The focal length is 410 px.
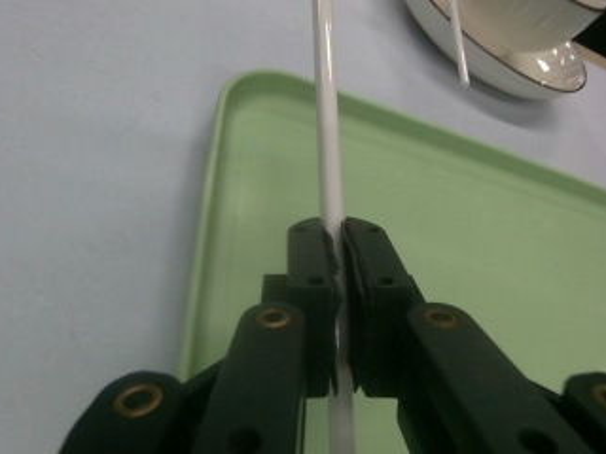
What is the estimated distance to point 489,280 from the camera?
201 millimetres

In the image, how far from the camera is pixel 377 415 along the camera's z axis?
141 millimetres

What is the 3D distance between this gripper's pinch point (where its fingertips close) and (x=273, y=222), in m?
0.054

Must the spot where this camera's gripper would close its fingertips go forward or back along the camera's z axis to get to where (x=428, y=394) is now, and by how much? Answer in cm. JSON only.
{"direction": "back", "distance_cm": 5.0}

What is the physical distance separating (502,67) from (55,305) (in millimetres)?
287

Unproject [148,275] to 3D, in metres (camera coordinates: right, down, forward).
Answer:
(-0.050, 0.016, 0.132)

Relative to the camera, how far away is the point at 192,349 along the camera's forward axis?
0.118 metres

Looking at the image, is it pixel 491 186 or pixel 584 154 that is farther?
pixel 584 154

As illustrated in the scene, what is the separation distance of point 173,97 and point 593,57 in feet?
1.994

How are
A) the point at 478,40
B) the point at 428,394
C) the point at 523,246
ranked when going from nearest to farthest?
1. the point at 428,394
2. the point at 523,246
3. the point at 478,40

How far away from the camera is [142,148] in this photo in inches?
6.14

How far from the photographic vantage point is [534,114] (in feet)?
1.084

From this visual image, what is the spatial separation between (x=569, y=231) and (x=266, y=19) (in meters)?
0.223

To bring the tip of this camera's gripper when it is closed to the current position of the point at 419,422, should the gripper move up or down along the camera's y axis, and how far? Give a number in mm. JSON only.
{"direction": "down", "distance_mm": 26}

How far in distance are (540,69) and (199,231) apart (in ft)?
1.094

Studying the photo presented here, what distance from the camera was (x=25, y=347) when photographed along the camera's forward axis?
0.109 metres

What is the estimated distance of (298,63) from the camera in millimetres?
230

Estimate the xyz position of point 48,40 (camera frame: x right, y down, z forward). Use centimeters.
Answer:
(-10.5, -7.7, 16.4)

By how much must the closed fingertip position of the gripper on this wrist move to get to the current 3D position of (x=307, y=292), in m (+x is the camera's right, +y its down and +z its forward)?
(-0.007, 0.005, -0.039)

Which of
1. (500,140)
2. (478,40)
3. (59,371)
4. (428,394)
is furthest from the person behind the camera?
(478,40)

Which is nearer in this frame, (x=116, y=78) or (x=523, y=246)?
(x=116, y=78)

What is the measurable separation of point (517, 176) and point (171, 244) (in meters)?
0.216

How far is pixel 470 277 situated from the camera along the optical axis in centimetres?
19.7

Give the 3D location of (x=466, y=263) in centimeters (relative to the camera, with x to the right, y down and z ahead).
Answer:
(7.9, 1.8, 20.0)

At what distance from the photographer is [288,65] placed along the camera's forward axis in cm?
22.5

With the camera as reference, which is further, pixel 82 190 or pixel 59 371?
pixel 82 190

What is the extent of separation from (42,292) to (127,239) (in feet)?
0.097
